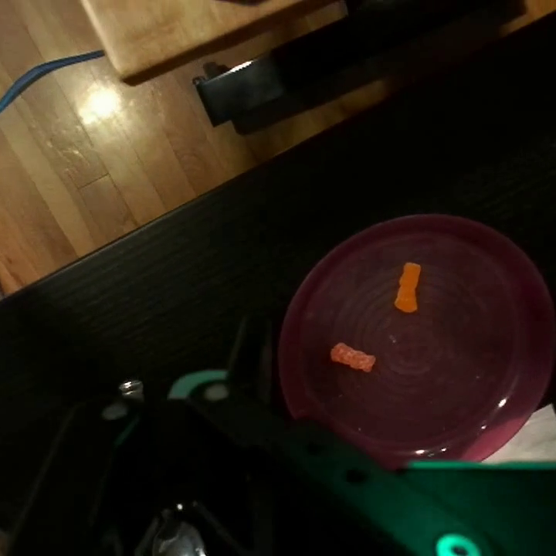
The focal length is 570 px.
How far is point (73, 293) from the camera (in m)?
0.363
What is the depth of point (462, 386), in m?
0.398
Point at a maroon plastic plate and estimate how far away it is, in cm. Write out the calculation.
Position in the image: (448, 396)
Endpoints: (307, 276), (539, 401)
Apparent size = sqrt((539 - 307)^2 + (401 - 276)^2) = 264 px
True size ≈ 18.1 cm
Depth = focal length * true size / apparent size = 570 * 18.1 / 264 = 39.1 cm
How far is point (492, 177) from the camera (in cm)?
37.0
